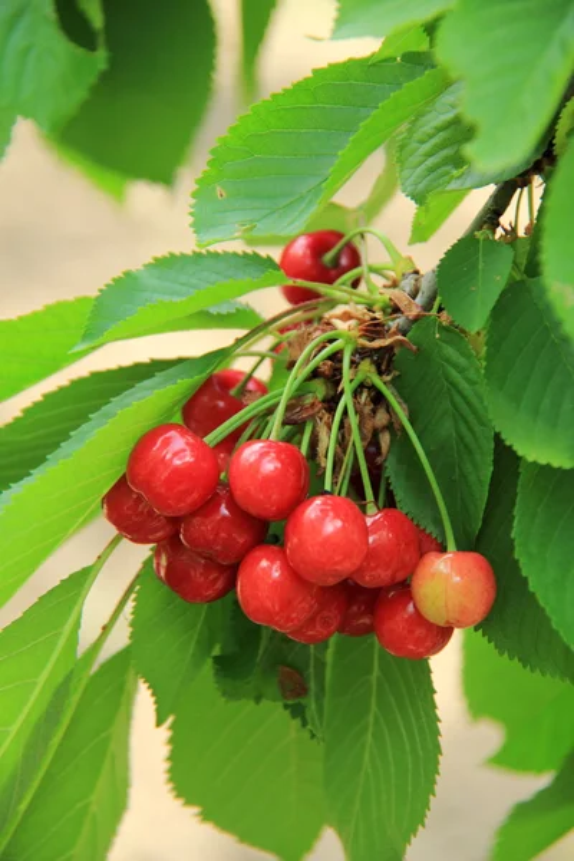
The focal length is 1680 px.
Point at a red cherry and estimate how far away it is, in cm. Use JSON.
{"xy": [172, 469], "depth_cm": 42.0}
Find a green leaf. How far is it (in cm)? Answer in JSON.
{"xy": [306, 147], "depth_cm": 44.2}
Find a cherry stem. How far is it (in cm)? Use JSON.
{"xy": [421, 458], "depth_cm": 43.3}
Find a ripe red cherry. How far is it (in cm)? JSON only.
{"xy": [326, 538], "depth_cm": 41.1}
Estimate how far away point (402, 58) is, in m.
0.438
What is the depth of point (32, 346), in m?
0.480
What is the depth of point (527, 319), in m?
0.421
